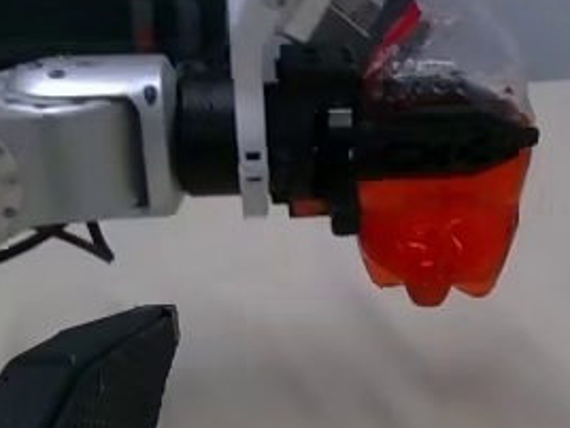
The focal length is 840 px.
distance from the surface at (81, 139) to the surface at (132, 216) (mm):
39
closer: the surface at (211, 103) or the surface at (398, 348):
surface at (211, 103)
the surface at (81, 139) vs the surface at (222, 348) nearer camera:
surface at (81, 139)
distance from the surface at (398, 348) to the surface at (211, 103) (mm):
177
